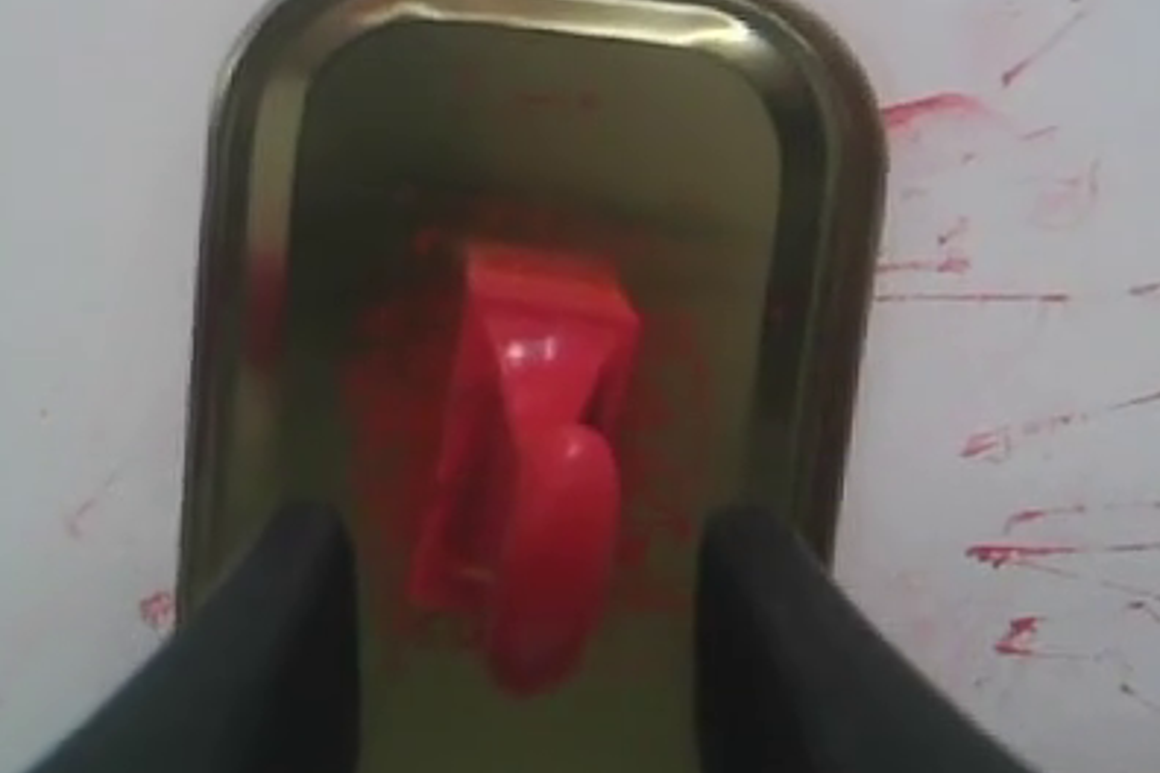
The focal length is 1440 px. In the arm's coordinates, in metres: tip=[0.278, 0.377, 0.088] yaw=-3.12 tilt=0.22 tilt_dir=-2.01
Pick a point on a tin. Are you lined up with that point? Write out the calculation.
Tin: at (440, 98)
Going straight down, the gripper lands at: (510, 601)
Error right in the picture ≈ -0.005 m
Error up in the picture ≈ 0.049 m
Picture right, in the arm's axes = (cos(yaw), sin(yaw)) = (cos(-3.12), sin(-3.12)) = (-1.000, -0.022)
Picture up, in the arm's axes = (-sin(yaw), cos(yaw)) = (0.022, -1.000)
Move = error right · picture right + error up · picture up = -0.005 · (-1.000, -0.022) + 0.049 · (0.022, -1.000) = (0.006, -0.049) m
New position = tip + move = (0.278, 0.377) + (0.006, -0.049) = (0.284, 0.328) m
Length of the move = √(0.006² + (-0.049)²) = 0.049 m
Lined up (within 0.02 m)? 0.049 ≥ 0.02, so no
